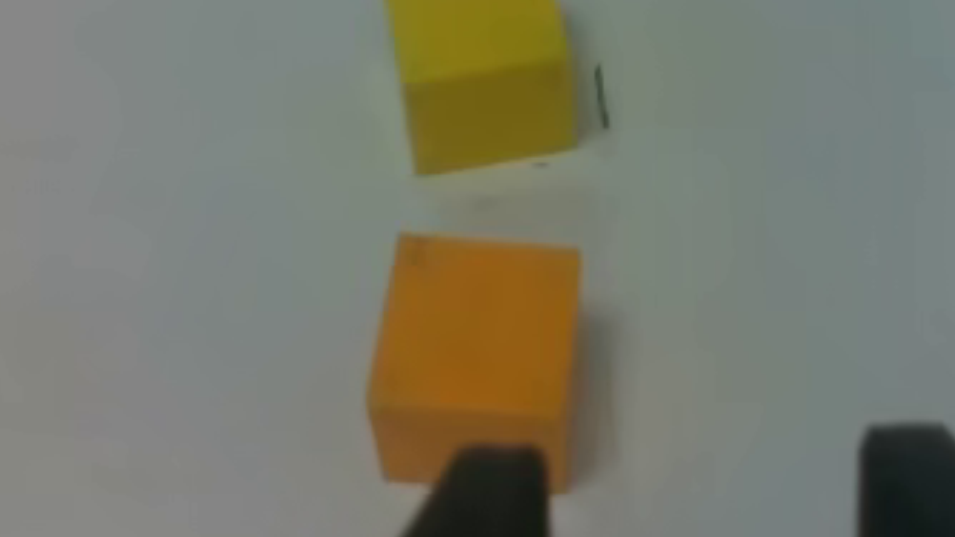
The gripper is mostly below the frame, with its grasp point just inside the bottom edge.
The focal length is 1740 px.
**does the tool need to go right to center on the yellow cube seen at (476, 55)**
No.

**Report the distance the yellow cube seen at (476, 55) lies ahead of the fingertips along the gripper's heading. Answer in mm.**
281 mm.

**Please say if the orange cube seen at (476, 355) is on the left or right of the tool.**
Left.

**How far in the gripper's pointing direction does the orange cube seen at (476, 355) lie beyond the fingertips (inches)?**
8 in.

